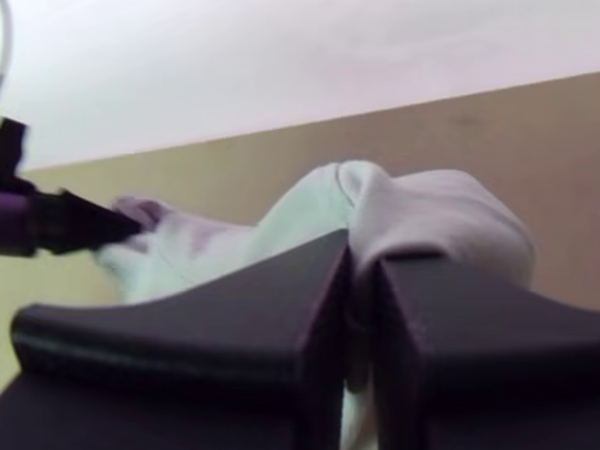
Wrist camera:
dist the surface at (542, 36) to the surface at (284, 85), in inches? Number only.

12.2

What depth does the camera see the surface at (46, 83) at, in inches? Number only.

24.3

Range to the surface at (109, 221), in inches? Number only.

14.2

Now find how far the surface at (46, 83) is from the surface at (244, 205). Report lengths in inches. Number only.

13.8

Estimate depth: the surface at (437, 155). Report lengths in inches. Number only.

19.4

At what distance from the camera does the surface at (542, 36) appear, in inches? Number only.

18.5

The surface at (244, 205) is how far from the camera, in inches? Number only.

21.9

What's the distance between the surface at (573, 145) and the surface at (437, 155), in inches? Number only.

5.6

